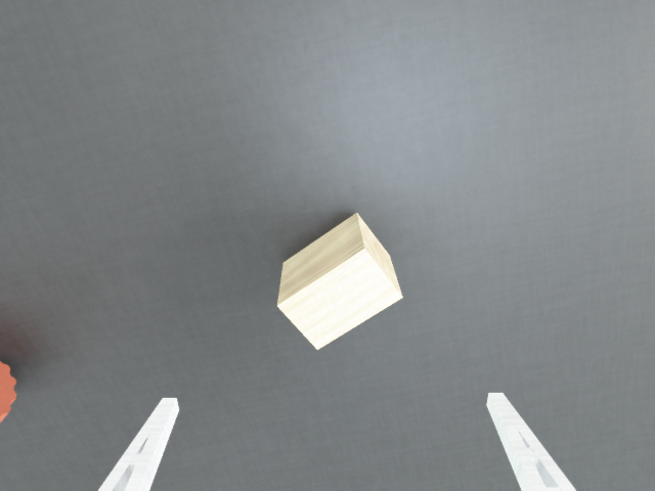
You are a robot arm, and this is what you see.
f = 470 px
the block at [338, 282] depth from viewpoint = 18 centimetres.
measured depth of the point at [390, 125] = 19 centimetres.
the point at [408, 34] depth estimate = 17 centimetres.
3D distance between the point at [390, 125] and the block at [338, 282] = 7 centimetres.
